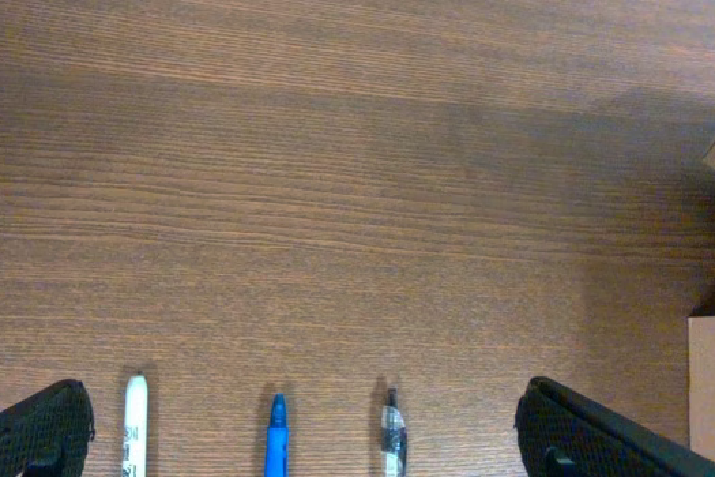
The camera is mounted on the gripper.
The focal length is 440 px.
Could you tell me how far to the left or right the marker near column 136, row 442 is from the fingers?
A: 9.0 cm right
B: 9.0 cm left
B: 9.0 cm left
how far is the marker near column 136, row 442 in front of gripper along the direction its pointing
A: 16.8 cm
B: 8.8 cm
B: 8.8 cm
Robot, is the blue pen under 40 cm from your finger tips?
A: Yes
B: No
A: Yes
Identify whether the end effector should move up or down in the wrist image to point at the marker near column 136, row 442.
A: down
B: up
A: down
